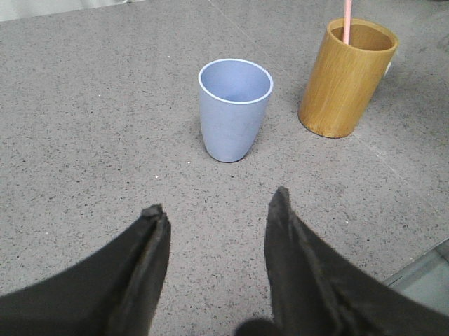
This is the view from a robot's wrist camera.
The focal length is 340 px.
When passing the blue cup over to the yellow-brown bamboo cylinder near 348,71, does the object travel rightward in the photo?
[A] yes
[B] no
[A]
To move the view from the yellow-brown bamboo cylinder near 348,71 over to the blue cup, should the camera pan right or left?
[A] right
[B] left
[B]
